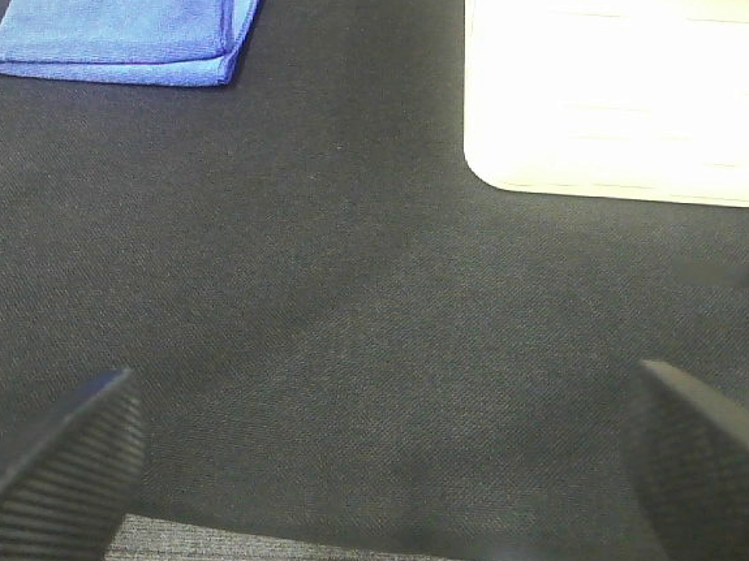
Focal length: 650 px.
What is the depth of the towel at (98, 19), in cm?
45.9
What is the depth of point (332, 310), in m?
0.369
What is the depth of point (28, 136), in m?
0.436
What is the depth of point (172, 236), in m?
0.394
